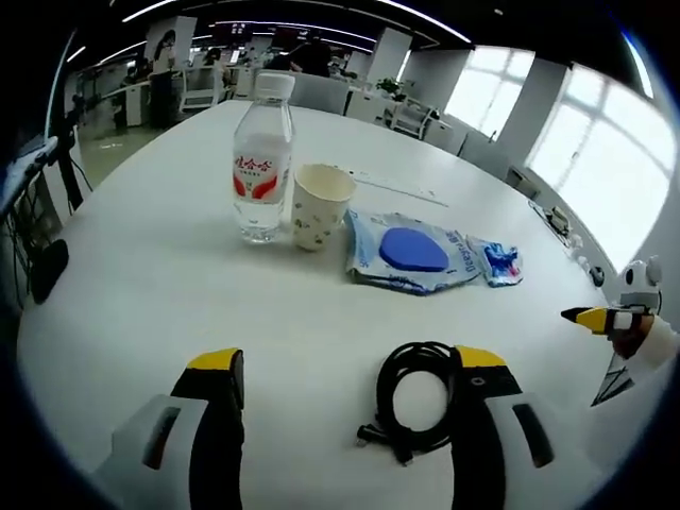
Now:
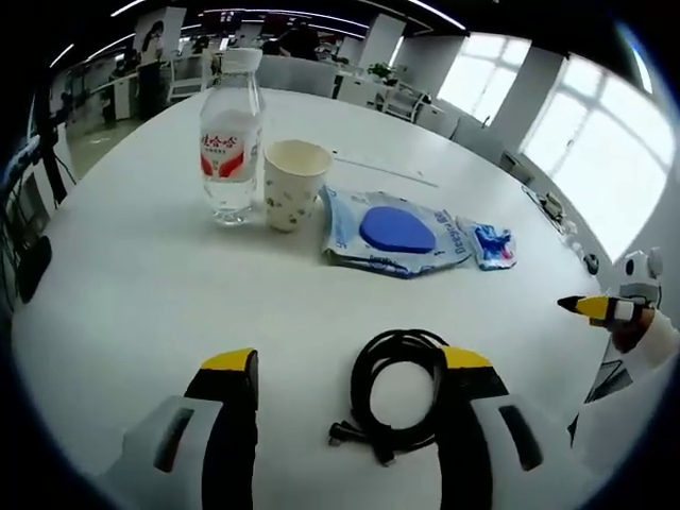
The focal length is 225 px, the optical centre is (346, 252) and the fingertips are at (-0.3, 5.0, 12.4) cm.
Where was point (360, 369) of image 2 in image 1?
[385, 377]
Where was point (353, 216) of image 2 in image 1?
[372, 237]
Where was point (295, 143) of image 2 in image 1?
[322, 168]
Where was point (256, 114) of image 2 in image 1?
[290, 140]
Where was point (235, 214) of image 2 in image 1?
[264, 232]
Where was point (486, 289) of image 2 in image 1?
[494, 305]
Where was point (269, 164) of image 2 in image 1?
[300, 188]
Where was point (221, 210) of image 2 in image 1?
[249, 228]
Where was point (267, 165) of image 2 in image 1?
[297, 188]
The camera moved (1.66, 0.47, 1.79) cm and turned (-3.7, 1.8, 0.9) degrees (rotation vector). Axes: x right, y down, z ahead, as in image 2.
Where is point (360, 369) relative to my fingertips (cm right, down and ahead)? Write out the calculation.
Match in image 1: (385, 377)
Lens distortion: too large to triangulate
Depth by eye ≈ 15.2 cm
Right of the camera ≈ 1.0 cm
Down from the camera ≈ 8.8 cm
From the fingertips = (right, down, depth) − fingertips = (1.0, 8.8, 15.2) − (-0.3, 5.0, 12.4) = (1.3, 3.8, 2.8) cm
Would closing now pinch that exact spot? no
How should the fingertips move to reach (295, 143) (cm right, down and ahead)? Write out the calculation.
Match in image 1: (322, 168)
Lens distortion: too large to triangulate
Depth by eye ≈ 21.2 cm
Right of the camera ≈ -5.3 cm
Down from the camera ≈ -11.4 cm
From the fingertips = (right, down, depth) − fingertips = (-5.3, -11.4, 21.2) − (-0.3, 5.0, 12.4) = (-5.0, -16.4, 8.8) cm
Would closing now pinch that exact spot? no
